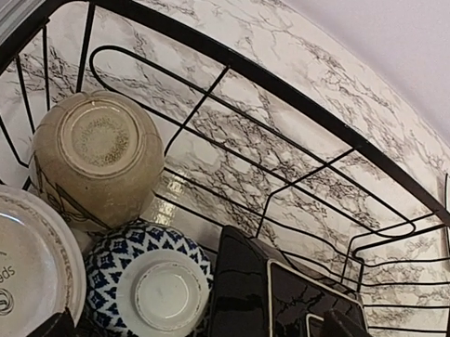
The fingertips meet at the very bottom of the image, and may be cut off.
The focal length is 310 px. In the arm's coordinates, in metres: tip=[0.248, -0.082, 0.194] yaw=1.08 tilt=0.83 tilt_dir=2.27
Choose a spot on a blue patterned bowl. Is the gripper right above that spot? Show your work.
Blue patterned bowl: at (149, 275)
Where the gripper would land: (131, 300)
Offset right in the image: about 0.011 m
Offset up in the image: about 0.017 m
Image right, in the arm's axes = (cos(yaw), sin(yaw)) = (cos(1.08), sin(1.08)) = (0.471, 0.882)
Image up, in the arm's axes = (-sin(yaw), cos(yaw)) = (-0.882, 0.471)
Move = offset right * image right + offset up * image up = 0.011 * (0.471, 0.882) + 0.017 * (-0.882, 0.471) = (-0.010, 0.018) m
New position = tip + move = (0.248, -0.082) + (-0.010, 0.018) = (0.238, -0.064) m
Distance to move = sqrt((-0.010)^2 + 0.018^2) = 0.021 m
Lined up (within 0.02 m)? 0.021 >= 0.02, so no
